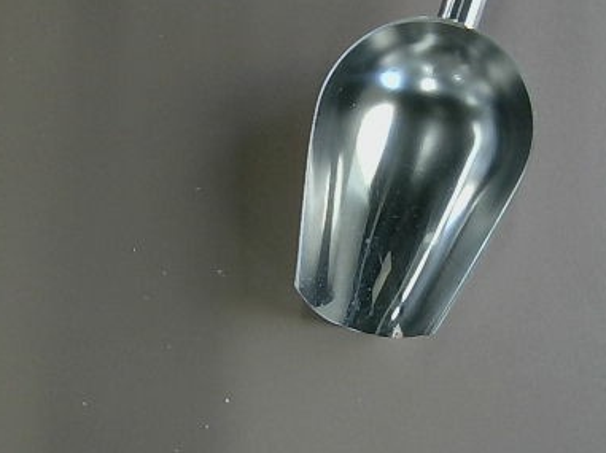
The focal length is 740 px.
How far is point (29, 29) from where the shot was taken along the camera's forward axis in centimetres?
37.3

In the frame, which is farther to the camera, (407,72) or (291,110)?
(291,110)

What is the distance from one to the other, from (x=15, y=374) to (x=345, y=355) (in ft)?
0.533

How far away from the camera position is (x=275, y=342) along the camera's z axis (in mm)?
358

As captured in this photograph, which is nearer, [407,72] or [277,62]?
[407,72]

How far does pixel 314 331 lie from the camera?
14.07 inches

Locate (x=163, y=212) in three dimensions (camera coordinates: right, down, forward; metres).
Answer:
(-0.068, -0.007, 0.365)

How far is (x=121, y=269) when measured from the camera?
14.35 inches

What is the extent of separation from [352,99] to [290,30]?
2.33 inches

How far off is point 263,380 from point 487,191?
0.140 meters

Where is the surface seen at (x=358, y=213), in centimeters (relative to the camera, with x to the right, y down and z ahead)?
(2.6, -0.6, 33.7)

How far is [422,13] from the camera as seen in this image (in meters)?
0.362

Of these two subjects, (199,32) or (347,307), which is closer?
(347,307)

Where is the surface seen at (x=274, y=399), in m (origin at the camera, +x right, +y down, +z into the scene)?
(-0.014, 0.085, 0.357)

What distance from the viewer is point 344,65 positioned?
321mm

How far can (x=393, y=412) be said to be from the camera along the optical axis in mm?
353

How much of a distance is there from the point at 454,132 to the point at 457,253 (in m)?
0.055

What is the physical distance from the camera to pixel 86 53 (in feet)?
1.217

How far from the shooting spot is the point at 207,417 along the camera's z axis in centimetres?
35.8

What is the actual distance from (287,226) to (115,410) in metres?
0.123
